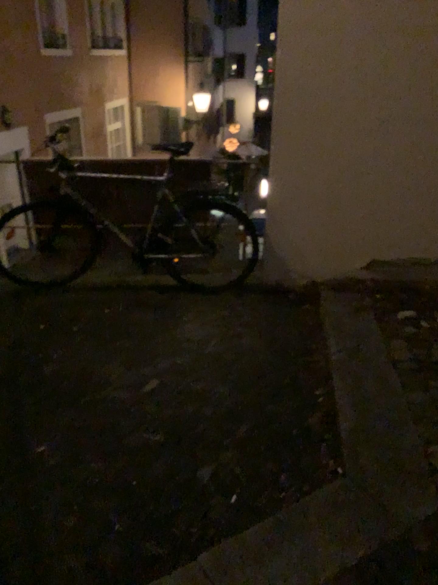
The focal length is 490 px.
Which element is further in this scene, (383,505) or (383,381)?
(383,381)

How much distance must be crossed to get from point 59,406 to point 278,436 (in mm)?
1053

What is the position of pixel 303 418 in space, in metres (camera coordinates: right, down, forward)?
(0.40, 0.61, 2.28)

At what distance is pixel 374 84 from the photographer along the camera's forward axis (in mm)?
2912

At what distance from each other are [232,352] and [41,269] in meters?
1.64

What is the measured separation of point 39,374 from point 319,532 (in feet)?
5.45

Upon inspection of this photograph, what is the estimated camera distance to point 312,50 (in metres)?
2.88

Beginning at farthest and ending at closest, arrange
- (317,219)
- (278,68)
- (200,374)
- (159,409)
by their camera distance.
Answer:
(317,219) > (278,68) > (200,374) > (159,409)

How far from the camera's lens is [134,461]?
80.4 inches

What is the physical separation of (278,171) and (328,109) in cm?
48

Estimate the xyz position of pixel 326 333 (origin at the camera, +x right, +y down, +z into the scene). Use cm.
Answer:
(65, 28, 293)

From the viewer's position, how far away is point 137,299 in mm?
3428

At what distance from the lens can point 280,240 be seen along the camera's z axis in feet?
11.2

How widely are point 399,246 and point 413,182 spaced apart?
44 cm

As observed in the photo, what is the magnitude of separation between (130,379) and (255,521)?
1062mm

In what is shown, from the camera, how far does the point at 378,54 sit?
284 centimetres

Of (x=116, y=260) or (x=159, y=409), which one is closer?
(x=159, y=409)

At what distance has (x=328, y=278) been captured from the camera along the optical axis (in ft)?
11.3

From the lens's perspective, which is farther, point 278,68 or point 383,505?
point 278,68

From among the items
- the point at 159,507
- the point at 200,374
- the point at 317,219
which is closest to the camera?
the point at 159,507

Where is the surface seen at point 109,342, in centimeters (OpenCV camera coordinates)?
(-64, 34, 291)

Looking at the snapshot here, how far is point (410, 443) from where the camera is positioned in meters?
1.96

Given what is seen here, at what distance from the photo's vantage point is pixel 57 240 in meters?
3.51
